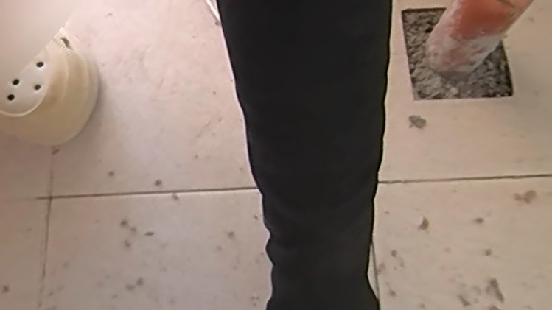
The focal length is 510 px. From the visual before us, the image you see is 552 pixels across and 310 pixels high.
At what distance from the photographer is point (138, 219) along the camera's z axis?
478mm

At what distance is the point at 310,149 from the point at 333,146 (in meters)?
0.012

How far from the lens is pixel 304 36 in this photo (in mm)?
250

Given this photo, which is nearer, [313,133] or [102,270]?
[313,133]

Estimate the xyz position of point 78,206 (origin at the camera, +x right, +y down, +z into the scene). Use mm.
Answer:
(-186, 48, 482)

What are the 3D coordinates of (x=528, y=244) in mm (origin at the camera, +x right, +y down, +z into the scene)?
(232, 82, 483)

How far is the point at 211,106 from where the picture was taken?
1.690 ft

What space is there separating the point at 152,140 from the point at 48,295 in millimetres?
166

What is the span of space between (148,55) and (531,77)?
1.275 feet

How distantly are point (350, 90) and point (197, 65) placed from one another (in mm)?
291

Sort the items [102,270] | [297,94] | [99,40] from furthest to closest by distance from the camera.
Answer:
[99,40], [102,270], [297,94]

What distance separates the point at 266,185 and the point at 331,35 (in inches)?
3.38

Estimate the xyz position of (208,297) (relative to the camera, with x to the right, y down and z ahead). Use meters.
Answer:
(-0.060, 0.126, 0.461)

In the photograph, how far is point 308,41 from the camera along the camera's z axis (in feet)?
0.826

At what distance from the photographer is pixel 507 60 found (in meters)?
0.526

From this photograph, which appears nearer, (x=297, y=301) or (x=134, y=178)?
(x=297, y=301)

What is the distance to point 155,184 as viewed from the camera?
0.487 meters

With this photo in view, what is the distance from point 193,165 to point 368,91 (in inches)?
10.51

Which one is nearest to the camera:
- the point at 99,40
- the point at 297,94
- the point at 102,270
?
the point at 297,94

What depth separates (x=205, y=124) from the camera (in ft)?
1.670

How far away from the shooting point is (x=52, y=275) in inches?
18.25

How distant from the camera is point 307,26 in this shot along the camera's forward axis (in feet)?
0.814

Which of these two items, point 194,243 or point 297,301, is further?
point 194,243
